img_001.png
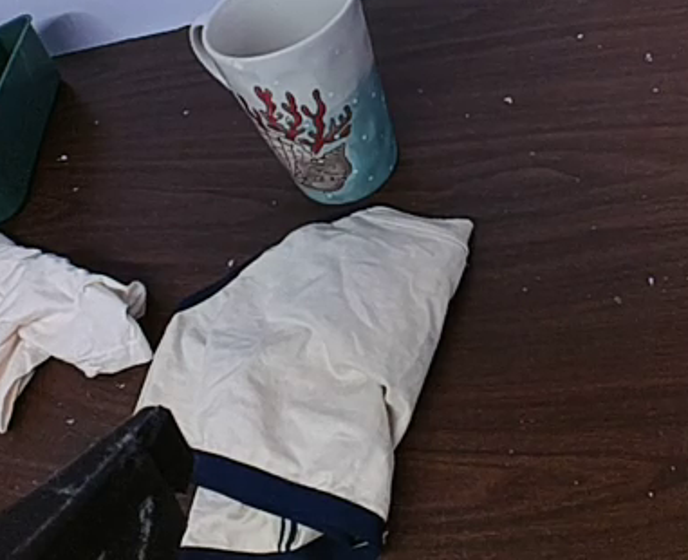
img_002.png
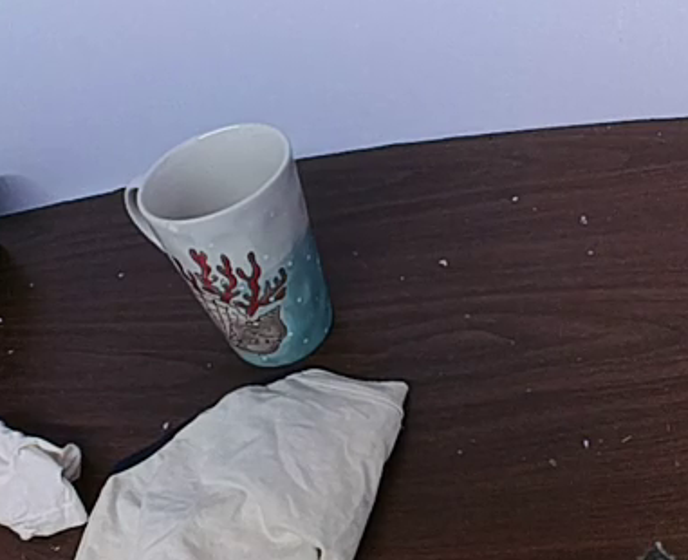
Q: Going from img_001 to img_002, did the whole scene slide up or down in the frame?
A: down
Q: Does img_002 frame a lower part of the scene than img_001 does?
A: no
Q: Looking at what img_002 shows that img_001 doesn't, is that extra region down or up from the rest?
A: up
